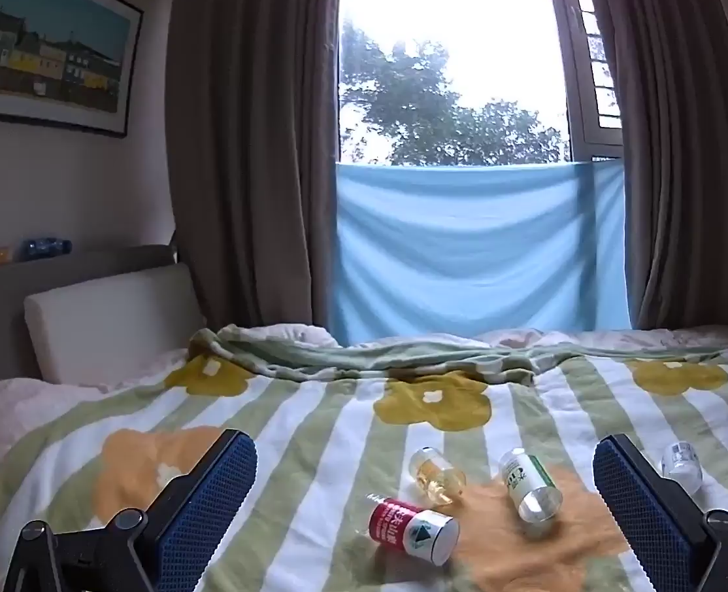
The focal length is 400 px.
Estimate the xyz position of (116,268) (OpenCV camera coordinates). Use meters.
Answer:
(-0.752, -0.093, 1.055)

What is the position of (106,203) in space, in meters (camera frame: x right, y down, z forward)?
(-0.822, -0.300, 1.068)

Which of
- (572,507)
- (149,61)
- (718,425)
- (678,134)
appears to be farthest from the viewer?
(149,61)

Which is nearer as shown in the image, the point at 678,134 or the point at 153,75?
the point at 678,134

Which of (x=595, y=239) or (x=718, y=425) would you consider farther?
(x=595, y=239)

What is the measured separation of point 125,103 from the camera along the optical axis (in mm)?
1070

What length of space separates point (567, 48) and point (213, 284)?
1.534 metres

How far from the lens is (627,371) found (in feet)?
2.371

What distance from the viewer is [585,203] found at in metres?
1.270

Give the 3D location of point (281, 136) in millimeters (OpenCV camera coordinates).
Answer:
(-258, -480, 1142)

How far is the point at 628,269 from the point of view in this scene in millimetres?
1201

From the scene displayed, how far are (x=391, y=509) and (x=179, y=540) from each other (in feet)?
1.387

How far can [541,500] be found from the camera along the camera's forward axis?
1.404 ft

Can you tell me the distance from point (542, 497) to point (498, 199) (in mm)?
1090

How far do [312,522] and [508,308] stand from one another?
1082 mm

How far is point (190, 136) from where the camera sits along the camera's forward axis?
3.955ft

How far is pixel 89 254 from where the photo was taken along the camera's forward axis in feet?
3.143

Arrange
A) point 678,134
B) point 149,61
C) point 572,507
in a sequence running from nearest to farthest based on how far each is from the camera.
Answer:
point 572,507 < point 678,134 < point 149,61

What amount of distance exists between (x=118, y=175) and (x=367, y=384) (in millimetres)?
1034

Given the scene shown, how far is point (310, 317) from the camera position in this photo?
1291 millimetres

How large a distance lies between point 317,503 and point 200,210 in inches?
40.97

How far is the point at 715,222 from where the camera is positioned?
3.342 ft
